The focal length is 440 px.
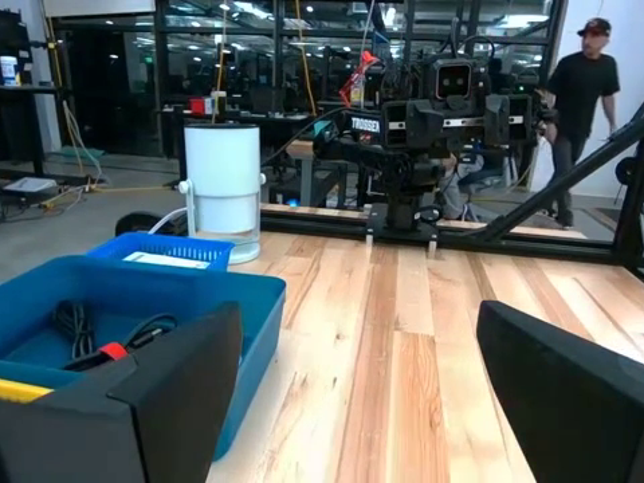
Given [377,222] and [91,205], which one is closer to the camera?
[377,222]

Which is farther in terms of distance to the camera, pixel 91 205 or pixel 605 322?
pixel 91 205

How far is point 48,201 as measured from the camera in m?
3.550

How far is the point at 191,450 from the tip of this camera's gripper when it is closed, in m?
0.051

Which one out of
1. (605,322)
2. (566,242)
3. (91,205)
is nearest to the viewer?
(605,322)

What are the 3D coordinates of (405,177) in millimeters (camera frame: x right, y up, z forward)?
(135, 102, 701)

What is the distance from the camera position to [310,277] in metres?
0.594

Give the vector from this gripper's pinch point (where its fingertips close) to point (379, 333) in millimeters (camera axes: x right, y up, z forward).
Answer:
(50, -78, 353)

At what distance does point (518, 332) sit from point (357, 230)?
669 millimetres

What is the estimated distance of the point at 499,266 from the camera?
0.667 metres

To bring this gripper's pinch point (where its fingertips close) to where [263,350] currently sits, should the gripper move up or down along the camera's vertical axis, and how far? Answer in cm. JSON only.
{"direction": "down", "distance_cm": 7.1}

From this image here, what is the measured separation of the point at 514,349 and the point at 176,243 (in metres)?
0.518

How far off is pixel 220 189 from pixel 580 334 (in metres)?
0.474

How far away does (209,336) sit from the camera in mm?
83

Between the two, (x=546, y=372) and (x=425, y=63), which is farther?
(x=425, y=63)

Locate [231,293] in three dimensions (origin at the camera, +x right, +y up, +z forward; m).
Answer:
(-0.091, -0.052, 0.439)

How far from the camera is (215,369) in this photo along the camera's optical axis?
84 mm

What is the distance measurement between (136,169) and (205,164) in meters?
4.434

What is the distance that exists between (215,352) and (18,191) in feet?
13.750

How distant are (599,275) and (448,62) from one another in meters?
0.390

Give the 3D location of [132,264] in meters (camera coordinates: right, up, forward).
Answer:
(-0.202, -0.025, 0.461)

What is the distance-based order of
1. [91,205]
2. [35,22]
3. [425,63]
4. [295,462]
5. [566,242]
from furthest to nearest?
[35,22] → [91,205] → [566,242] → [425,63] → [295,462]

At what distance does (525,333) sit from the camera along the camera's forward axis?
0.085m

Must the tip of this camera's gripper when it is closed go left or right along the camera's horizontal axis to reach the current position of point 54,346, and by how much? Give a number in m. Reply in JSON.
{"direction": "left", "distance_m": 0.264}

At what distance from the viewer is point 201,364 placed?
77 mm

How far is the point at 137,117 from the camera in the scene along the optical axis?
4.649m

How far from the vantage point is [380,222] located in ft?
2.553
